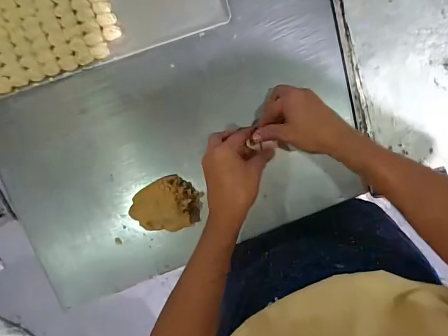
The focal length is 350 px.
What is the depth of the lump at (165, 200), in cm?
58.9
